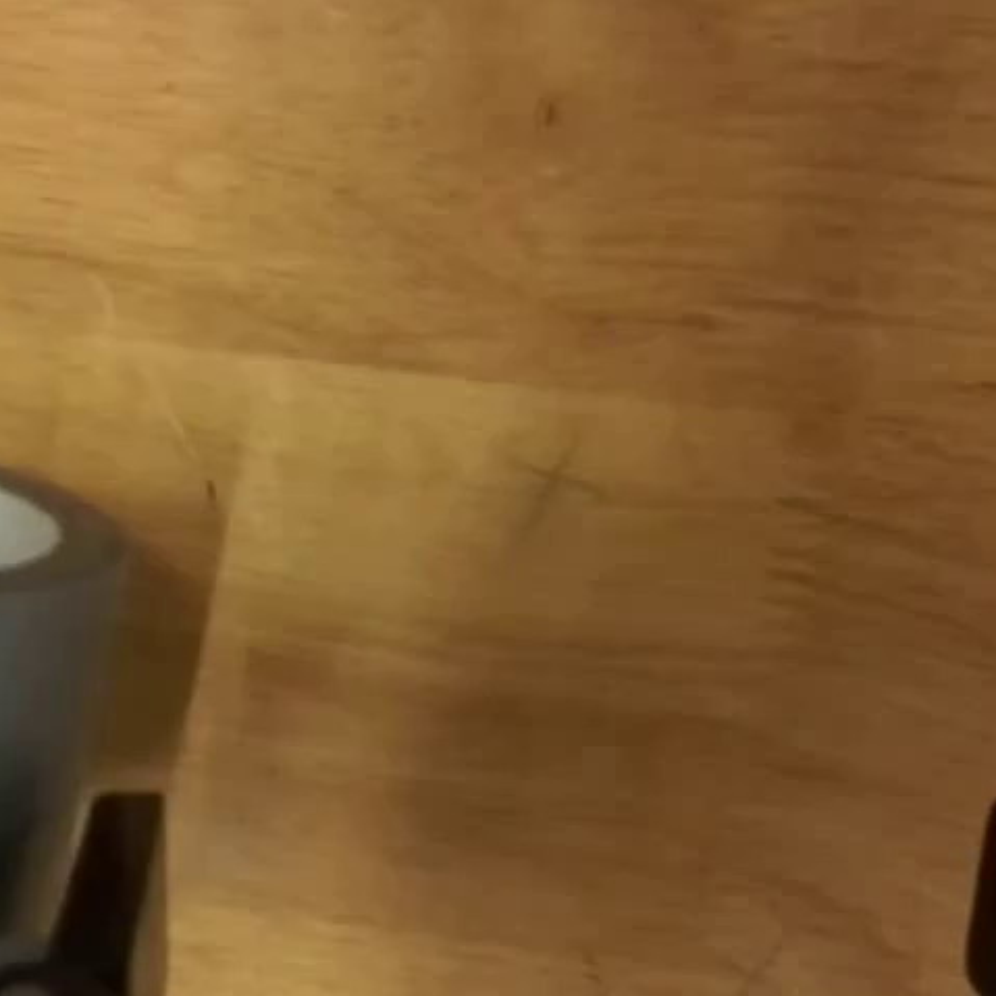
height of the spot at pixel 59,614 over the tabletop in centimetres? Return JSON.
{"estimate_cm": 5.8}
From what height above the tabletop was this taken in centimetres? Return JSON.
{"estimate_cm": 19.8}
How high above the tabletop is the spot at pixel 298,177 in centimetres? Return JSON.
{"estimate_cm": 0.0}
